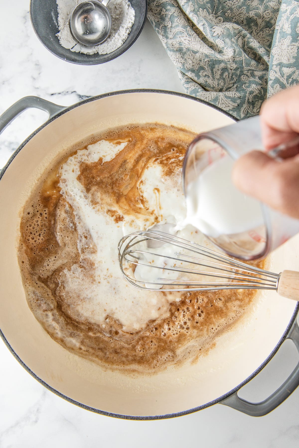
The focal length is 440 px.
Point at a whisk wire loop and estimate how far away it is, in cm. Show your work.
Position in the image: (186, 265)
Opposite edges: (119, 252), (276, 282)
Size in the image = sqrt((276 - 119)^2 + (282 - 252)^2) = 160 px
Real size: about 14.0 cm
Distance from the camera = focal length * real size / size in the image = 440 * 14.0 / 160 = 38.5 cm
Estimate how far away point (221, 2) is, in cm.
35.7
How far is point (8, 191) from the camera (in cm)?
37.2
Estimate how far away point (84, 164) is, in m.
0.39
